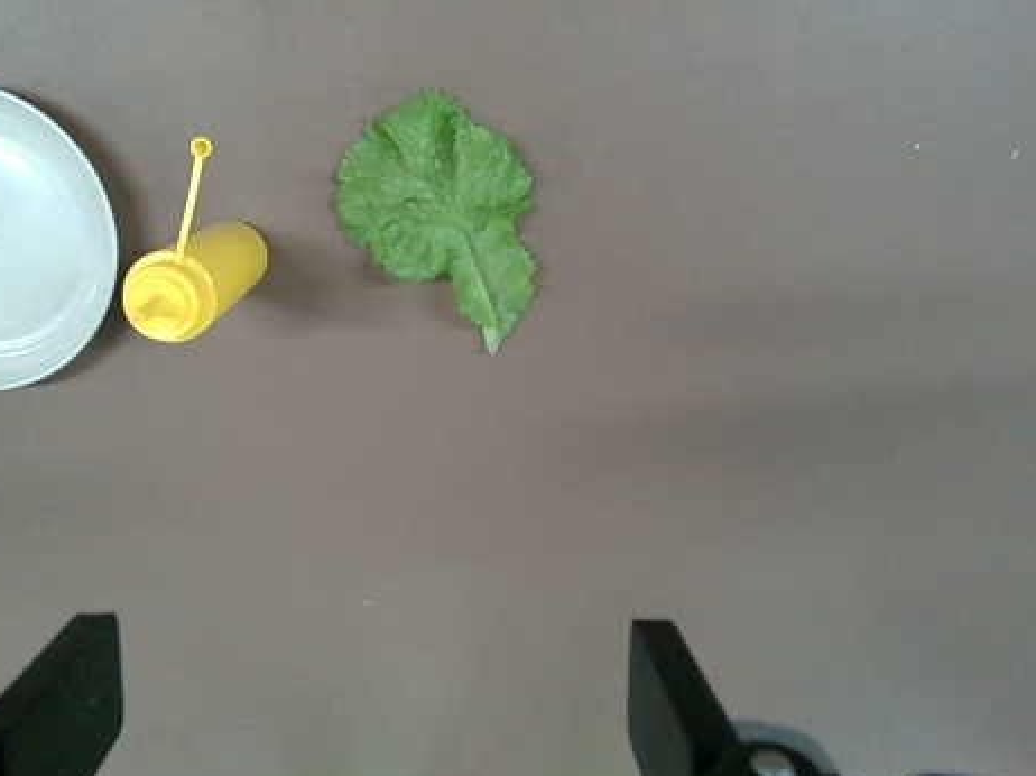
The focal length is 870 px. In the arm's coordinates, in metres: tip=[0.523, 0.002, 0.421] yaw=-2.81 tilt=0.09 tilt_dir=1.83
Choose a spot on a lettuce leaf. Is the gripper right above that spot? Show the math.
Lettuce leaf: at (431, 187)
Where the gripper would land: (421, 284)
Offset right in the image ≈ 0.008 m
Offset up in the image ≈ 0.066 m
Image right, in the arm's axes = (cos(yaw), sin(yaw)) = (cos(-2.81), sin(-2.81)) = (-0.946, -0.326)
Image up, in the arm's axes = (-sin(yaw), cos(yaw)) = (0.326, -0.946)
Move = offset right · image right + offset up · image up = 0.008 · (-0.946, -0.326) + 0.066 · (0.326, -0.946) = (0.014, -0.065) m
New position = tip + move = (0.523, 0.002) + (0.014, -0.065) = (0.537, -0.063) m
Distance to move = √(0.014² + (-0.065)²) = 0.066 m
Lined up (within 0.02 m)? 0.066 ≥ 0.02, so no
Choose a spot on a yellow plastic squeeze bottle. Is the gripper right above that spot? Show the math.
Yellow plastic squeeze bottle: at (178, 288)
Where the gripper would land: (421, 284)
Offset right in the image ≈ -0.116 m
Offset up in the image ≈ 0.025 m
Image right, in the arm's axes = (cos(yaw), sin(yaw)) = (cos(-2.81), sin(-2.81)) = (-0.946, -0.326)
Image up, in the arm's axes = (-sin(yaw), cos(yaw)) = (0.326, -0.946)
Move = offset right · image right + offset up · image up = -0.116 · (-0.946, -0.326) + 0.025 · (0.326, -0.946) = (0.118, 0.014) m
New position = tip + move = (0.523, 0.002) + (0.118, 0.014) = (0.641, 0.016) m
Distance to move = √(0.118² + 0.014²) = 0.119 m
Lined up (within 0.02 m)? 0.119 ≥ 0.02, so no
